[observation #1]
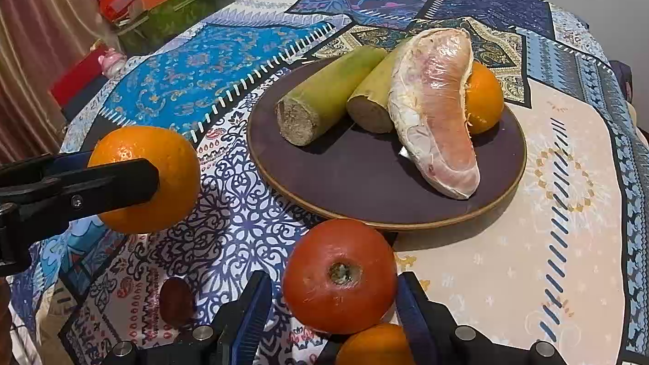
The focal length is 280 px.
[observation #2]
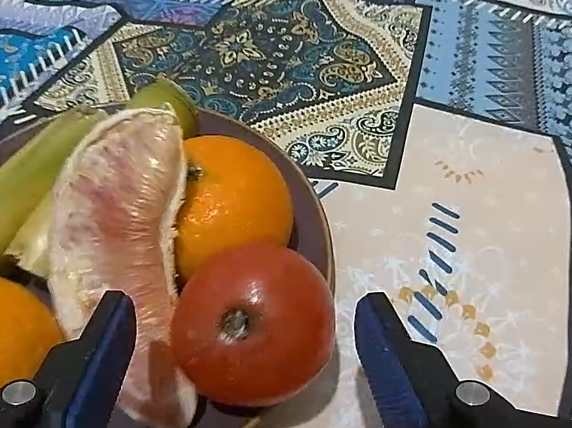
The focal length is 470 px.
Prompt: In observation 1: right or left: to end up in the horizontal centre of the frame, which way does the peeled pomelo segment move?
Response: Left.

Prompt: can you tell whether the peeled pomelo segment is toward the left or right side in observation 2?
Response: Left.

